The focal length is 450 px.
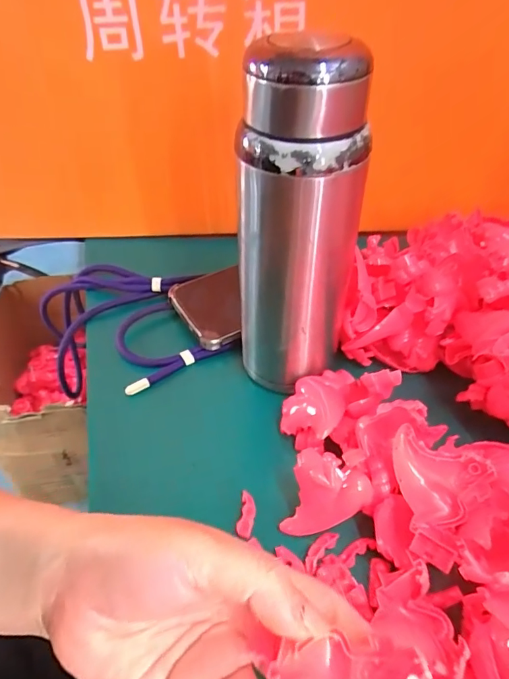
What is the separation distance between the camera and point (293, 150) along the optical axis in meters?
0.236

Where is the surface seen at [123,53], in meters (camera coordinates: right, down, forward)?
(-0.120, -0.262, 0.414)

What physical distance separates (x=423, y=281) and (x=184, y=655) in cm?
29.2

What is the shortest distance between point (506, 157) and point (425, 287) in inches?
13.12

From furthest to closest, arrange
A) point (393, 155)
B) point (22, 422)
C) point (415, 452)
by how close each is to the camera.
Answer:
point (22, 422) > point (393, 155) > point (415, 452)

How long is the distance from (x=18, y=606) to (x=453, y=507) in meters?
0.245

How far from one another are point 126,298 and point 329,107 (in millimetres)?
292

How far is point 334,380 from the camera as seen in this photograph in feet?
1.152

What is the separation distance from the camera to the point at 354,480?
0.278 meters

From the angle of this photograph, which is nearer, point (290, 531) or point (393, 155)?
point (290, 531)

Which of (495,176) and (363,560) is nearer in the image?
(363,560)

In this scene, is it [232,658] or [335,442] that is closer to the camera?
[232,658]

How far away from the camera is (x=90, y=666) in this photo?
0.189 metres

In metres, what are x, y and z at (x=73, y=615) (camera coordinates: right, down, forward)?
(-0.075, 0.115, 0.188)

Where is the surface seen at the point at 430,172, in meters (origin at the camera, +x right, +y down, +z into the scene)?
(0.221, -0.209, 0.565)

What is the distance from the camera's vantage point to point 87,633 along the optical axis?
0.187 meters

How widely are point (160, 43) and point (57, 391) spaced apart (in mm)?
815

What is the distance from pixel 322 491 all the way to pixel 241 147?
0.216 metres

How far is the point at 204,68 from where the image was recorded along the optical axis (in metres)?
0.430

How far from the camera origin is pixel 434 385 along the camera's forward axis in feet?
1.286

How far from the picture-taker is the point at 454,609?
0.262 meters

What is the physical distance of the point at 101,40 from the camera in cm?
40.1

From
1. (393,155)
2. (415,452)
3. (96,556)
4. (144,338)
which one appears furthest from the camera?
(393,155)
